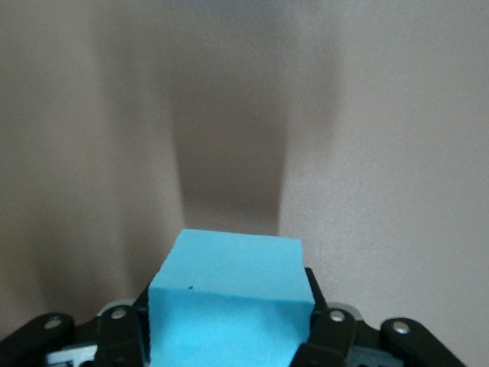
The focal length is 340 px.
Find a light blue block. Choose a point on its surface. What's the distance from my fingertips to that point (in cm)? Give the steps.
Where the fingertips would meet: at (236, 294), depth ≈ 16.4 cm
Light blue block: at (230, 298), depth ≈ 11.8 cm
Forward = object depth - fingertip depth = 11.8 - 16.4 = -4.6 cm
Right of the fingertips ≈ 0.1 cm
Down from the fingertips ≈ -1.6 cm
Distance = √(forward² + right² + down²) = √((-4.6)² + 0.1² + (-1.6)²) = 4.9 cm
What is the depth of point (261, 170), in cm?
22.0
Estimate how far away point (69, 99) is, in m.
0.219
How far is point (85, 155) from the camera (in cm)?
22.8
